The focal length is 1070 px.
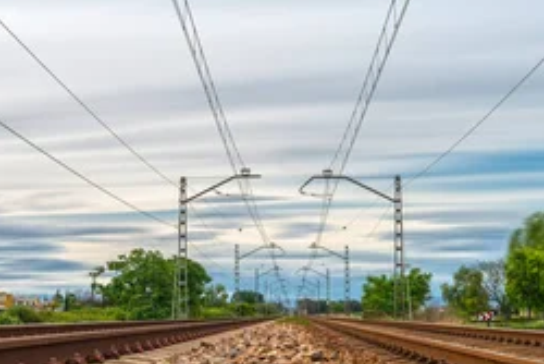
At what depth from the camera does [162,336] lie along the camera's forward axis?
21193 millimetres

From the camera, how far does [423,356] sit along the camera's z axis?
43.8 feet

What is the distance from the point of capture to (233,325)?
4054 centimetres

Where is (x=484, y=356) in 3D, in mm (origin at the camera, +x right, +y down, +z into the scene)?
(1915, 1571, 9644)

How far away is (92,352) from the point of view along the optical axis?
43.7 ft

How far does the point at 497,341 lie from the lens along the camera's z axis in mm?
19205

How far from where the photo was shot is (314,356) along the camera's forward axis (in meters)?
12.4

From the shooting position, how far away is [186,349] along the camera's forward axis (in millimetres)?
16836

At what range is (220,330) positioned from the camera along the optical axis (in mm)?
32435

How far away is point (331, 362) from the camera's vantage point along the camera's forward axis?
11.1 metres
